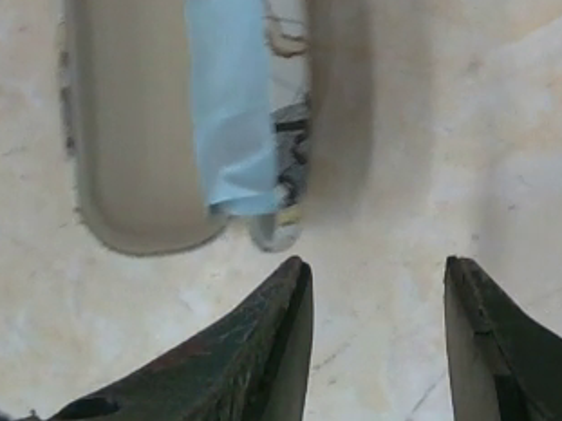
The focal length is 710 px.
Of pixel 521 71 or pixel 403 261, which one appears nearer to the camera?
pixel 521 71

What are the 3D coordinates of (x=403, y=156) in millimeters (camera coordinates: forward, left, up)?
(254, -45, 20)

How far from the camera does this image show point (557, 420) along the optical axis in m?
0.064

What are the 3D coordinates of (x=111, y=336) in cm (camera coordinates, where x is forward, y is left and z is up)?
(31.3, 6.9, -5.2)

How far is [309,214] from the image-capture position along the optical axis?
0.890 feet

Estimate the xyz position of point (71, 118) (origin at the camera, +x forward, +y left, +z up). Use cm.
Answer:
(24.7, 6.8, 3.1)

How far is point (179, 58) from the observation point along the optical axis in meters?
0.290

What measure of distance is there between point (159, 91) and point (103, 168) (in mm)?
47

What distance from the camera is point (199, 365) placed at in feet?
0.302

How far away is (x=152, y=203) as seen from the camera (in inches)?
10.66

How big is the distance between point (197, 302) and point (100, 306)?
0.046 metres

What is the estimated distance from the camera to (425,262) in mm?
254

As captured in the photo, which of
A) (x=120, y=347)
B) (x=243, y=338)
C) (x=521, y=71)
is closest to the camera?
(x=243, y=338)

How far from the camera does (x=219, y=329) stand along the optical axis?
0.106m

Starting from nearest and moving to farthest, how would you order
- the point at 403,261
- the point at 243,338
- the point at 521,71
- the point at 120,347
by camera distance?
1. the point at 243,338
2. the point at 521,71
3. the point at 403,261
4. the point at 120,347

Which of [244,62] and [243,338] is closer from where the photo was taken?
[243,338]

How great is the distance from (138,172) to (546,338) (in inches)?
7.78

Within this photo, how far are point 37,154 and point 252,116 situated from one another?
5.03 inches

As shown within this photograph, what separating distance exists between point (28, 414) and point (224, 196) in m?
0.165

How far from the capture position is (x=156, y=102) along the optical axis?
0.930 feet

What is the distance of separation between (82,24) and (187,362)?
0.184m

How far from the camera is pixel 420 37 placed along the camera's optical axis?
248mm
